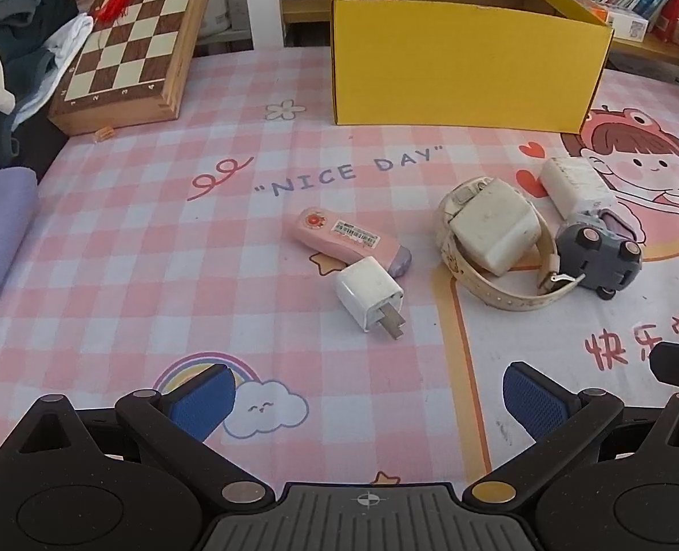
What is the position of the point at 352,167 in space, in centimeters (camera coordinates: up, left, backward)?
(8.5, -1.0, -32.7)

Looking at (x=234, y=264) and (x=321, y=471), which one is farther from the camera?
(x=234, y=264)

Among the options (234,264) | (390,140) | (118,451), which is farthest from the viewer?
(390,140)

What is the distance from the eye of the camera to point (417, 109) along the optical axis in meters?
0.346

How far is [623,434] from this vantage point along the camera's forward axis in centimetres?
7.6

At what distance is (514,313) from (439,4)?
228mm

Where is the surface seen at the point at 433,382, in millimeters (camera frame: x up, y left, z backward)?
(-57, -50, -220)

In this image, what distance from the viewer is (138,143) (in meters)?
0.367

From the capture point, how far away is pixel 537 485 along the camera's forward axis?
6.0 cm

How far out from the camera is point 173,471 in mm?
69

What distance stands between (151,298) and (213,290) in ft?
0.142

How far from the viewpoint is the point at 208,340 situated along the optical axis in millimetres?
241

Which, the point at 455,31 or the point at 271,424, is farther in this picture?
the point at 455,31

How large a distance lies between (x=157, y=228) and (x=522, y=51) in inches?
12.56

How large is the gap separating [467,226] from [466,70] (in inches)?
6.64

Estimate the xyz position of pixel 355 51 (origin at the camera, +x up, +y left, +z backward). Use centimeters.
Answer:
(17.5, -1.0, -30.3)

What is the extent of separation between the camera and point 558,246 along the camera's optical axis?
23.9 cm

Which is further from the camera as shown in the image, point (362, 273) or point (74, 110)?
point (74, 110)

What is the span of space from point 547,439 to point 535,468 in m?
0.010

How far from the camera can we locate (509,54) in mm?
293

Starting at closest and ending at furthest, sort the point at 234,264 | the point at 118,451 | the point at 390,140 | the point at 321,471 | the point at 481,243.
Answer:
the point at 118,451 → the point at 321,471 → the point at 481,243 → the point at 234,264 → the point at 390,140

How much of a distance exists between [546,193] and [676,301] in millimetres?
134

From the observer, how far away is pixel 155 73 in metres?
0.348
